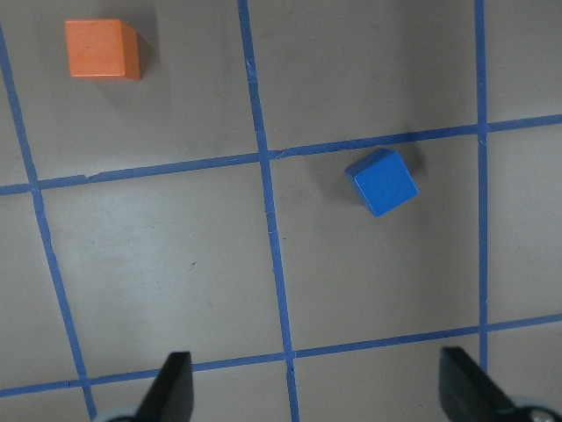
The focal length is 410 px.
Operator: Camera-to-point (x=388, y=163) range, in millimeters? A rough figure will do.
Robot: 393 millimetres
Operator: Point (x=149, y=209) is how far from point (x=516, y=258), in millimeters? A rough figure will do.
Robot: 425 millimetres
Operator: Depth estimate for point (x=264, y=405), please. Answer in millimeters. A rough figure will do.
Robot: 503 millimetres
